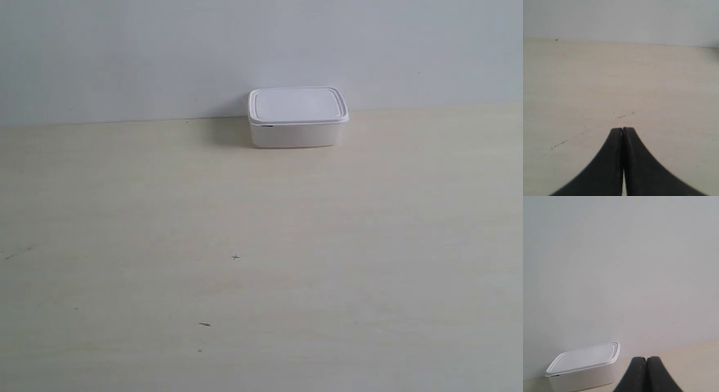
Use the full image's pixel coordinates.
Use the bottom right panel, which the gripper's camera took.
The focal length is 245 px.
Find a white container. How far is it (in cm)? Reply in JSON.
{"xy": [584, 373], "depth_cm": 62.5}
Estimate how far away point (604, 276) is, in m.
0.678
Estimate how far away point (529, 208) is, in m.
0.619
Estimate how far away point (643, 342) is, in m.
0.747
